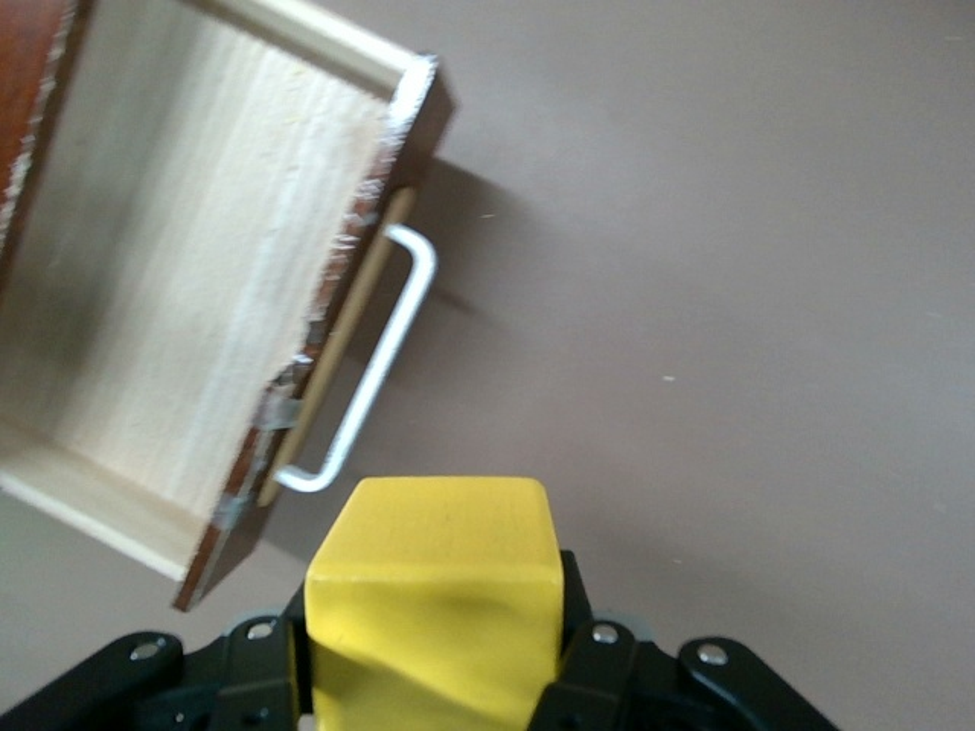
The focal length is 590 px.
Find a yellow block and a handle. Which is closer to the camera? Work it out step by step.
Yellow block: at (434, 577), depth ≈ 10.9 cm
Handle: at (401, 235), depth ≈ 32.5 cm
Compare the depths: 10.9 < 32.5
Answer: yellow block
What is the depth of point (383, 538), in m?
0.122
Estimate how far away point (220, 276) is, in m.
0.368
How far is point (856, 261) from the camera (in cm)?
42.5
